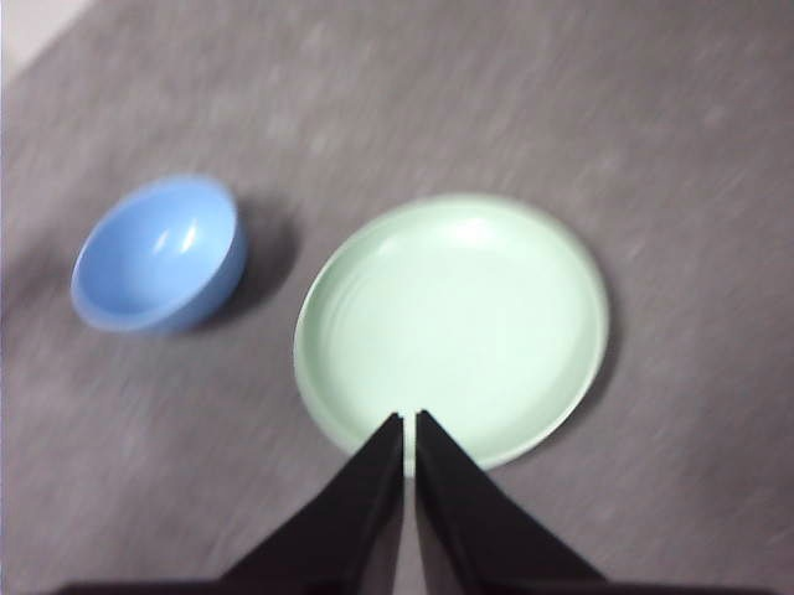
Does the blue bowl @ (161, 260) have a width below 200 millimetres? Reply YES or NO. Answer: YES
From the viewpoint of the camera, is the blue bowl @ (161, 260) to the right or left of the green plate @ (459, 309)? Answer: left
